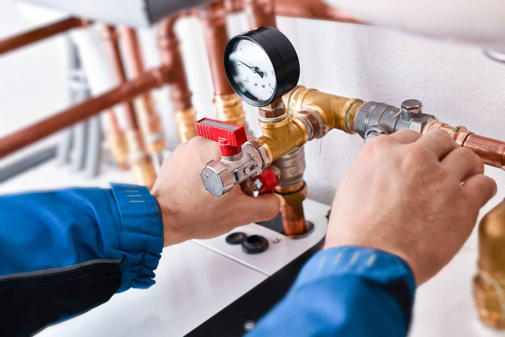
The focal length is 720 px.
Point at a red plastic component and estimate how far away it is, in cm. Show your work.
Location: (222, 135)
Edge pixels: (196, 122), (242, 144)
Span in pixels = sqrt((242 - 196)**2 + (144 - 122)**2) = 51 px
Real span ~ 4.5 cm
Distance = focal length * real span / span in pixels = 720 * 4.5 / 51 = 63.5 cm
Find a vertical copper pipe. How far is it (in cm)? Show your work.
Location: (130, 115)
Edge pixels: (107, 25), (149, 188)
Span in pixels = sqrt((149 - 107)**2 + (188 - 25)**2) = 168 px
Real span ~ 27.1 cm
Distance = focal length * real span / span in pixels = 720 * 27.1 / 168 = 116.1 cm
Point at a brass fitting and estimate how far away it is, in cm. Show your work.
Location: (324, 108)
Edge pixels: (284, 95), (353, 117)
Span in pixels = sqrt((353 - 284)**2 + (117 - 95)**2) = 72 px
Real span ~ 7.3 cm
Distance = focal length * real span / span in pixels = 720 * 7.3 / 72 = 73.0 cm
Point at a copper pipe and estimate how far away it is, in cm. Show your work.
Location: (178, 80)
Edge pixels: (165, 19), (188, 140)
Span in pixels = sqrt((188 - 165)**2 + (140 - 19)**2) = 123 px
Real span ~ 17.2 cm
Distance = focal length * real span / span in pixels = 720 * 17.2 / 123 = 100.7 cm
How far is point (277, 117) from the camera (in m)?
0.685
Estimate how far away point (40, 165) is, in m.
1.404
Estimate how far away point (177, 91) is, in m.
1.017
